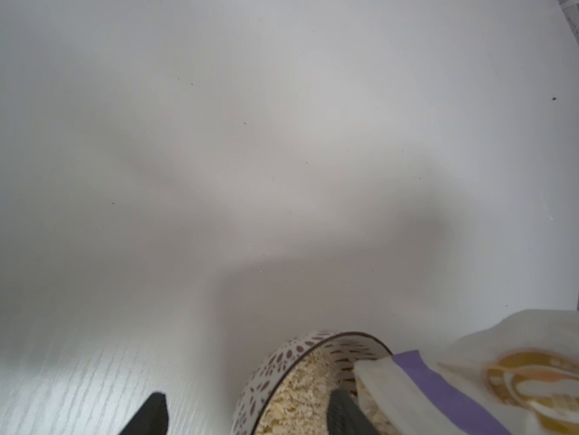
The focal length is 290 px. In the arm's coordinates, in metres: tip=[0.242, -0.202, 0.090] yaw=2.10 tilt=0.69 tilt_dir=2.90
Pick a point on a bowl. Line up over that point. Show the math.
Bowl: pixel (270, 375)
Going straight down, the gripper lands at: (182, 330)
Gap right in the picture: about 0.029 m
Gap up in the picture: about -0.012 m
Picture right, in the arm's axes = (cos(yaw), sin(yaw)) = (cos(2.10), sin(2.10)) = (-0.505, 0.863)
Picture up, in the arm's axes = (-sin(yaw), cos(yaw)) = (-0.863, -0.505)
Move = gap right * picture right + gap up * picture up = 0.029 * (-0.505, 0.863) + (-0.012) * (-0.863, -0.505) = (-0.004, 0.031) m
Goal = tip + move = (0.242, -0.202) + (-0.004, 0.031) = (0.238, -0.171) m
Distance to move = sqrt((-0.004)^2 + 0.031^2) = 0.031 m
Lined up already (within 0.02 m)? 0.031 >= 0.02, so no
